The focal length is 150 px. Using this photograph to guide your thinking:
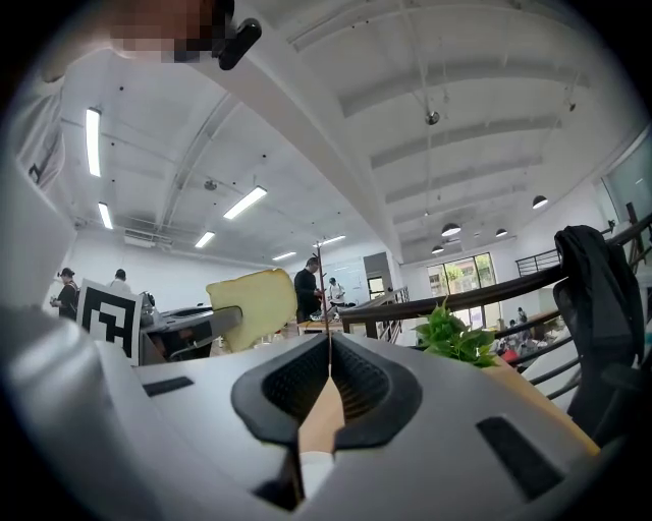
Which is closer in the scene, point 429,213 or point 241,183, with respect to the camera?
point 241,183

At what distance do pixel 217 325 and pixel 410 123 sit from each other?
3647 millimetres

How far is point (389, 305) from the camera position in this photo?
30.80 inches

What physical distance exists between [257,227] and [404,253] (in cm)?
667.2

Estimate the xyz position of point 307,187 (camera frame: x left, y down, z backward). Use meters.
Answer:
(0.556, -1.813, -3.703)

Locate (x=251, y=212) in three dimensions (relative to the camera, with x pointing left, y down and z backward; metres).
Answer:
(2.367, -1.420, -4.297)

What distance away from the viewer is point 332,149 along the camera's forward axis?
41.49 inches

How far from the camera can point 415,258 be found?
6887 millimetres

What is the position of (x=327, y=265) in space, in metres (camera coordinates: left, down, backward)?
(0.062, 0.276, -6.645)

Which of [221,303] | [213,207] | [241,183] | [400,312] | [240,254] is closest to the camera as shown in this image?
[221,303]

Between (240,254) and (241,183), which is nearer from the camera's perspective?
(241,183)

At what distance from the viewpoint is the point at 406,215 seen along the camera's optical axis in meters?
5.432

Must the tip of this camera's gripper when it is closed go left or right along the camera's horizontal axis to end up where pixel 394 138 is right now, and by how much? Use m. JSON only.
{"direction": "right", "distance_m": 1.328}

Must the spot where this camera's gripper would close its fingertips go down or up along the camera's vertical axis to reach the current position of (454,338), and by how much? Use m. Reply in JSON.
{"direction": "down", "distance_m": 0.175}

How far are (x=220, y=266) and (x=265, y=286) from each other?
23.676 ft

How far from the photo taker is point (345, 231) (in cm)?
670.5

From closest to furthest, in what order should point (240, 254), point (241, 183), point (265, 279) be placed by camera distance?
point (265, 279) < point (241, 183) < point (240, 254)

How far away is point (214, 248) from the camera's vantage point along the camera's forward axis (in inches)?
217.06

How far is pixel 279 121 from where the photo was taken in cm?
75.6

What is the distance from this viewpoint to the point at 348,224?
605.7 cm

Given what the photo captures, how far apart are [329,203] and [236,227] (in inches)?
133.04

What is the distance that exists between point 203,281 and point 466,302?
23.812 ft

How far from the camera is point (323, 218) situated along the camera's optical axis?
17.539 feet

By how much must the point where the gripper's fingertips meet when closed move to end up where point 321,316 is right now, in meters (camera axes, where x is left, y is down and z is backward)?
(0.102, 0.791, -2.039)

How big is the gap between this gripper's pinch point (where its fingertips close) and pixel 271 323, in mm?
145

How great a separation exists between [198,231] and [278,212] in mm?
3229

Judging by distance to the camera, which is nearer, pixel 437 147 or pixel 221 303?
pixel 221 303
